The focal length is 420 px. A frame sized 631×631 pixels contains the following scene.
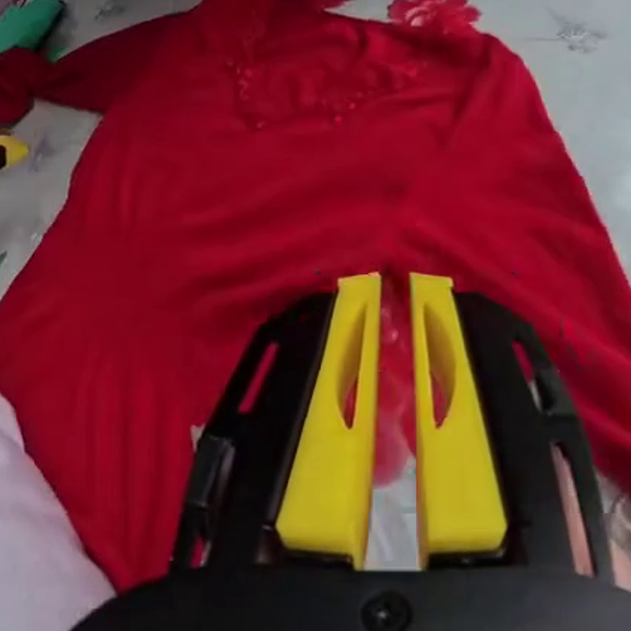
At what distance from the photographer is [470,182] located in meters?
0.25

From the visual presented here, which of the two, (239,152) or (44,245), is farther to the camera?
(44,245)

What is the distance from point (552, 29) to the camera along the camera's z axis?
0.25 m

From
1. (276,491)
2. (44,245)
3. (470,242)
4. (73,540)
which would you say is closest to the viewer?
(276,491)

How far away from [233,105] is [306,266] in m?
0.17

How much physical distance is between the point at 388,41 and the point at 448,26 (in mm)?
53

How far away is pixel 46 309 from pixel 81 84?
28.3 cm

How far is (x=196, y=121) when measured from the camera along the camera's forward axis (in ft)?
1.11

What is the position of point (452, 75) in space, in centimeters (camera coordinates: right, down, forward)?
(9.8, -17.7, 26.5)

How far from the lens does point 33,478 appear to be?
0.31 metres

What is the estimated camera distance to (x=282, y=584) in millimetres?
50

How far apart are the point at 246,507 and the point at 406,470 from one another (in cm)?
18.7

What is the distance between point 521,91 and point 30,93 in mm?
618

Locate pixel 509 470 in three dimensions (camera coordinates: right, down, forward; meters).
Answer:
(0.033, 0.027, 0.064)

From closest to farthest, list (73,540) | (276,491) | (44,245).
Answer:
(276,491), (73,540), (44,245)

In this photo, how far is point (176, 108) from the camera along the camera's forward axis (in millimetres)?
348

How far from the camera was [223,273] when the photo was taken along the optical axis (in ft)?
0.96

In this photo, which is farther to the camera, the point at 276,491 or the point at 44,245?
the point at 44,245

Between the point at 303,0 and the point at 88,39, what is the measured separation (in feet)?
1.15

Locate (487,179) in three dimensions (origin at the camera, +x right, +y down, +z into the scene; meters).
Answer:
(0.109, -0.087, 0.243)

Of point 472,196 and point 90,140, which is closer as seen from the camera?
point 472,196

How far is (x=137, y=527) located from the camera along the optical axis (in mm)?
280

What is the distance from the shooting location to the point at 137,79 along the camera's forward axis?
37.6 cm
